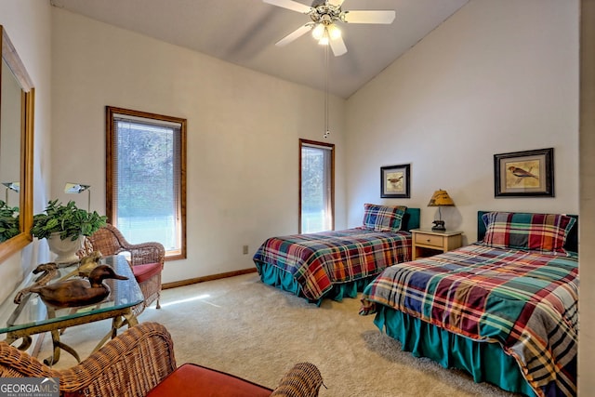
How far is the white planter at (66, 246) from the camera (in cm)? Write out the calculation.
Edges: (47, 239), (85, 239)
Physical size: about 24.5 cm
Size in the image = 85 - 47 = 38 px
Focal length: about 290 px
Distance from the camera = focal length * physical size / size in the image = 290 * 24.5 / 38 = 187.0 cm
